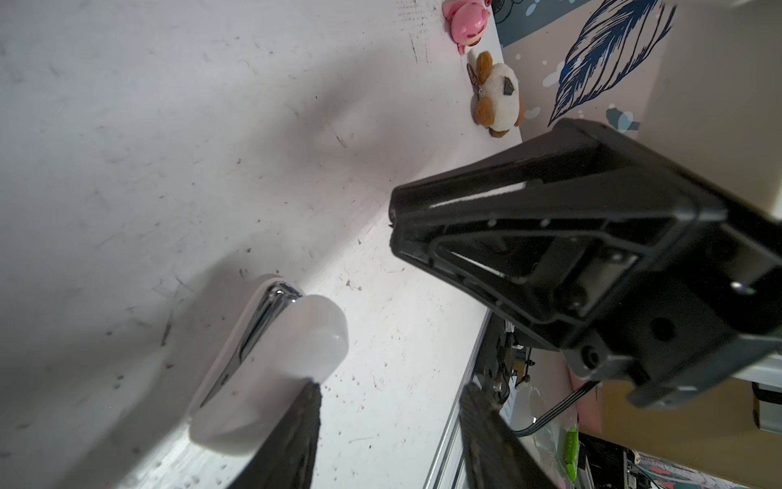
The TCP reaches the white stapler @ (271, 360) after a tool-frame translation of four centimetres to the left, one centimetre up and zero centimetres forward.
